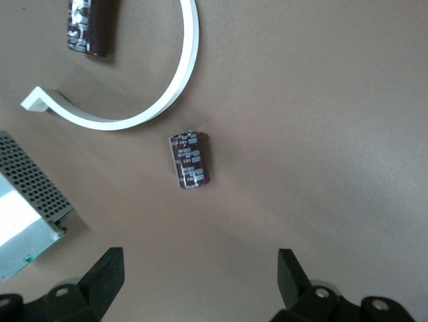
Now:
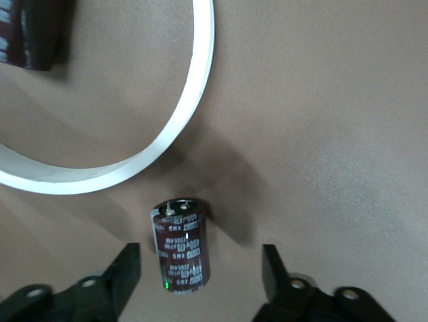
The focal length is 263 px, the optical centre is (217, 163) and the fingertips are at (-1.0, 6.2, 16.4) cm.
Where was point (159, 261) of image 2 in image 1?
[176, 168]
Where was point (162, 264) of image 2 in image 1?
[178, 169]
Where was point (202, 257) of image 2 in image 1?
[202, 163]
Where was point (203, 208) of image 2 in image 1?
[201, 134]
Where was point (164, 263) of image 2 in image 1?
[179, 168]
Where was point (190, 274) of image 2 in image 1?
[195, 174]
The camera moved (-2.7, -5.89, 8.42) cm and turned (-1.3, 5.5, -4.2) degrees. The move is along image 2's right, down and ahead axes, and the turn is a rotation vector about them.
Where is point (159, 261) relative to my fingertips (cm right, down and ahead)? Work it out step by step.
Same point in image 1: (176, 168)
Lens distortion: small
Without the rotation = (176, 168) rotated by (1.3, -5.5, 4.2) degrees = (150, 158)
Shift in y = 158 - 261 = -103 px
Pixels from centre = 158 - 163 = -5 px
Depth = (focal length * move down - pixels from centre * move ahead) / shift = (263 * (-5.89) - (-5) * 8.42) / (-103) = (-1549.07 - (-42.1)) / (-103) = -1506.97 / (-103) = 14.6 cm
Right of the camera = (x - centre x) * depth / focal length = (159 - 217) * 14.6 / 263 = -3.2 cm
Down from the camera = (y - centre y) * depth / focal length = (261 - 163) * 14.6 / 263 = 5.4 cm
Offset = (right, down, depth) - fingertips = (-3.2, 5.4, 14.6) - (-1.0, 6.2, 16.4) = (-2.2, -0.8, -1.8) cm
Is that point where the fingertips would close? maybe
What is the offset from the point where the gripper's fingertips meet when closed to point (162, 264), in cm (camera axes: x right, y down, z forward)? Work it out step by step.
Same point in image 1: (178, 169)
Lens distortion: small
Without the rotation = (178, 169) rotated by (1.3, -5.5, 4.2) degrees = (152, 159)
Shift in y = 159 - 264 = -105 px
Pixels from centre = 159 - 163 = -4 px
Depth = (focal length * move down - pixels from centre * move ahead) / shift = (263 * (-5.89) - (-4) * 8.42) / (-105) = (-1549.07 - (-33.68)) / (-105) = -1515.39 / (-105) = 14.4 cm
Right of the camera = (x - centre x) * depth / focal length = (162 - 217) * 14.4 / 263 = -3.0 cm
Down from the camera = (y - centre y) * depth / focal length = (264 - 163) * 14.4 / 263 = 5.5 cm
Offset = (right, down, depth) - fingertips = (-3.0, 5.5, 14.4) - (-1.0, 6.2, 16.4) = (-2.0, -0.7, -2.0) cm
Is that point where the fingertips would close? yes
